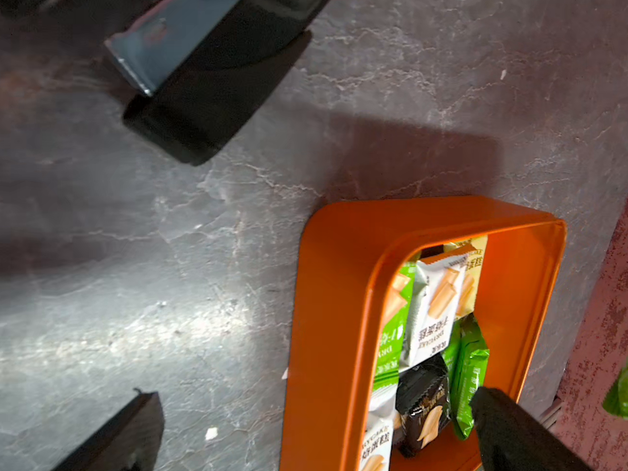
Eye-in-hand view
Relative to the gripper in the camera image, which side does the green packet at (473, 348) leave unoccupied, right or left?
Left

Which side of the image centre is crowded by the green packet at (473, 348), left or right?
Right

